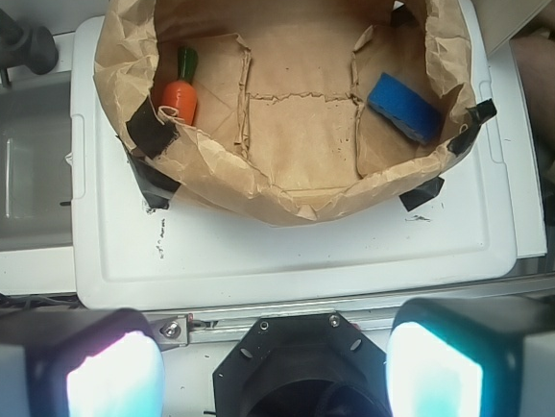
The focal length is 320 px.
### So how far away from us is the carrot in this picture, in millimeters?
279 mm.

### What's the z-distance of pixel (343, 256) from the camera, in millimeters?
288 mm or so.

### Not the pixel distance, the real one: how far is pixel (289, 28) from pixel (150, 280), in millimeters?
~277 mm

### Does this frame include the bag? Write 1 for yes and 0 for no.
1

